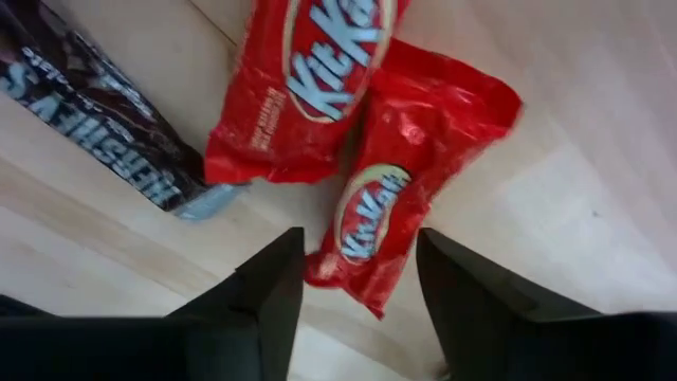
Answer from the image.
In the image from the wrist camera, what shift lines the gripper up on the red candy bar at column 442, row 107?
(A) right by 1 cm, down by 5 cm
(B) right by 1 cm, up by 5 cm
B
